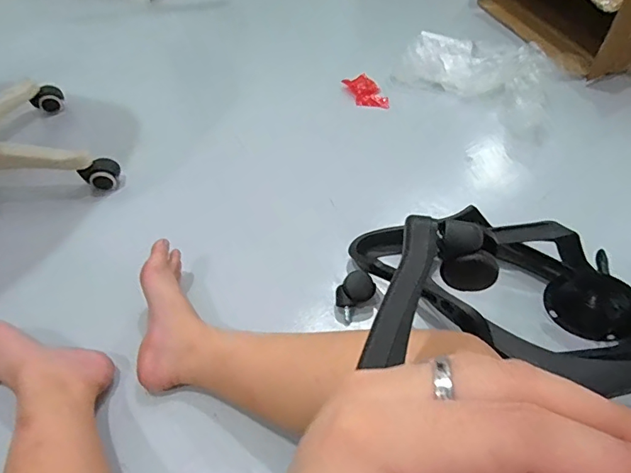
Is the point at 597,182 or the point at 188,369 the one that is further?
the point at 597,182

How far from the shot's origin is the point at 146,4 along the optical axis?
1.485 m

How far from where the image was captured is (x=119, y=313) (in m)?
0.932

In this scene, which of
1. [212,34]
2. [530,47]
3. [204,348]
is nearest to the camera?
[204,348]

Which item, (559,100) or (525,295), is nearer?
(525,295)

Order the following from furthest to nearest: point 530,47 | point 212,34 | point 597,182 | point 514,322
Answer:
point 212,34 > point 530,47 > point 597,182 > point 514,322

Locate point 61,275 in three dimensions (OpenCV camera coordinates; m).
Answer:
(-0.458, 0.071, 0.862)

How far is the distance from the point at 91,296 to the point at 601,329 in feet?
2.894

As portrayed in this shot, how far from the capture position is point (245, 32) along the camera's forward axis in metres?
1.667

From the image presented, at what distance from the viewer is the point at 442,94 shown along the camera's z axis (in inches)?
44.52

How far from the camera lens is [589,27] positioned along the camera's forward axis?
1177 mm

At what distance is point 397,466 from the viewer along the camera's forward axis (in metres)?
0.100

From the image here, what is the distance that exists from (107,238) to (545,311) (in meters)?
0.818

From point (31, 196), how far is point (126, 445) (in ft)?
1.671

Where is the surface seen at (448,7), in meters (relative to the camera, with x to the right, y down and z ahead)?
(0.463, -0.794, 1.563)

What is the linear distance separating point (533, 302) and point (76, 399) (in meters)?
0.649

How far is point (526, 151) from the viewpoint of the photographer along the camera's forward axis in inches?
38.16

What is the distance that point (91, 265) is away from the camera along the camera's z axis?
0.901 m

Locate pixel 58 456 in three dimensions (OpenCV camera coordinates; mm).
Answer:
(-259, 222, 480)

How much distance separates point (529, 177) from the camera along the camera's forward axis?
956mm

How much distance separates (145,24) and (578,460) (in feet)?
5.690

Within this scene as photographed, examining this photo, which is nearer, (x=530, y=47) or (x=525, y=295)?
(x=525, y=295)

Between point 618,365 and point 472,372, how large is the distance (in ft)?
2.111
